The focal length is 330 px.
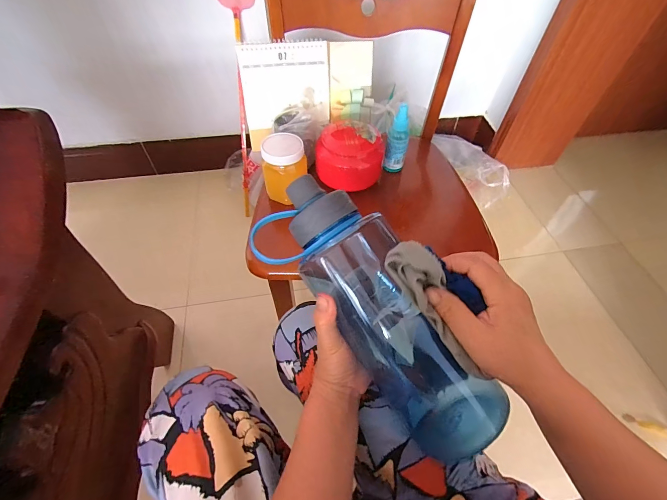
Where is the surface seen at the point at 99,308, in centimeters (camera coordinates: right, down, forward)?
(-40.2, 10.0, 55.8)

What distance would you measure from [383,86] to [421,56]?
0.144 m

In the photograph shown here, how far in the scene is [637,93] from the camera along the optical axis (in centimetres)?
138.2

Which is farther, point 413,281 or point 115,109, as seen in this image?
point 115,109

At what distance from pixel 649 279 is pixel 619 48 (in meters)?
0.724

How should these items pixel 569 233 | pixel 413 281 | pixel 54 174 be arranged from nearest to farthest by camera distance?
pixel 413 281, pixel 54 174, pixel 569 233

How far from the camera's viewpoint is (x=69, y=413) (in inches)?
18.10

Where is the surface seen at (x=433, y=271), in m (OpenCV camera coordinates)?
(0.088, 0.019, 0.288)

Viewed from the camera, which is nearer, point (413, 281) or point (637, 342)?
point (413, 281)

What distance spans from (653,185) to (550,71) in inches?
37.10

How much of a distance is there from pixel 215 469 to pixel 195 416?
0.180 ft

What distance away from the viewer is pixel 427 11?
584 millimetres

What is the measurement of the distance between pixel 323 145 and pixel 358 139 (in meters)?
0.064

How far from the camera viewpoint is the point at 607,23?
0.943m

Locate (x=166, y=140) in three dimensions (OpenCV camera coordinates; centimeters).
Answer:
(-59.9, -39.2, 116.8)

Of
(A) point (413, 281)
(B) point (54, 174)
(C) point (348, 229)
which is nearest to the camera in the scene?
(A) point (413, 281)

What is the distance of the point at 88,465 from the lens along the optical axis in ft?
1.568

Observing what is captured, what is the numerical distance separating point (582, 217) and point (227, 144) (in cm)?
132.3

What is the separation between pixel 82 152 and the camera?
1023mm

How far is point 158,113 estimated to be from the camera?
3.572 feet

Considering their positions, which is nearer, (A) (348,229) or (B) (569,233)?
(A) (348,229)

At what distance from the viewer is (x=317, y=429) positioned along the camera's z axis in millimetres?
318

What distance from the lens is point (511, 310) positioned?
0.274 metres
